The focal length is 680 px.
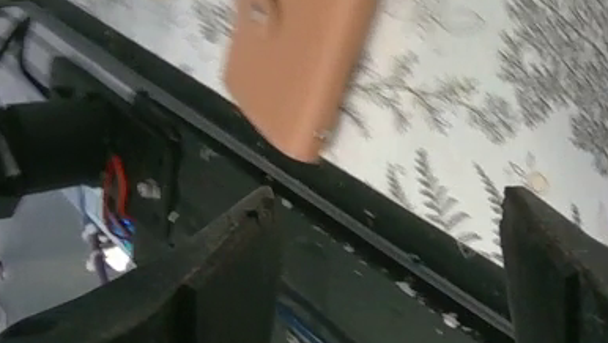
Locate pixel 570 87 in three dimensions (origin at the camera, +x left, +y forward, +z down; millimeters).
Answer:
(-91, 221, -29)

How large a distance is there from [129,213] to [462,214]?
28.9 centimetres

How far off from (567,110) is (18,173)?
345 millimetres

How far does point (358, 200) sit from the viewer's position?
1.047 ft

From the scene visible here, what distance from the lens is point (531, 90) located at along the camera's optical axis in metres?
0.234

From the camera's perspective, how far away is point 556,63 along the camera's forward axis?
0.733 feet

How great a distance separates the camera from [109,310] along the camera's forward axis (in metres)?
0.086

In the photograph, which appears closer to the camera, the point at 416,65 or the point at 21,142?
the point at 416,65

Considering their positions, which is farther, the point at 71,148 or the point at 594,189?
the point at 71,148

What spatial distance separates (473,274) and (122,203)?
296 mm

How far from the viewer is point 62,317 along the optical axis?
0.087 meters

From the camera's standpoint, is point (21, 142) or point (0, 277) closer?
point (21, 142)

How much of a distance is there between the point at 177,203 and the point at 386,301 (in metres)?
0.185

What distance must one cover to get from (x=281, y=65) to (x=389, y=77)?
0.179ft

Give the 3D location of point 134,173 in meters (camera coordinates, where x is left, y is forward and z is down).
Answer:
(0.111, 0.477, 0.001)

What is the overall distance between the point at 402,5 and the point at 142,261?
11.58 inches

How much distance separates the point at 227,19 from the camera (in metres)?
0.377

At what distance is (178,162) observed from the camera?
1.440 ft

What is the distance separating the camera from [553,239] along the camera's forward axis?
0.106 meters

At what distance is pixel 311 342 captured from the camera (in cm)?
35.5

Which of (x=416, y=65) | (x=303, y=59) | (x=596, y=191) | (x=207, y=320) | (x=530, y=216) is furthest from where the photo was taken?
(x=303, y=59)

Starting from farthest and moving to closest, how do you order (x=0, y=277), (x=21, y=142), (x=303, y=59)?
1. (x=0, y=277)
2. (x=21, y=142)
3. (x=303, y=59)

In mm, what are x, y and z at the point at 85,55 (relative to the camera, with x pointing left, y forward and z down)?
(162, 532, -88)
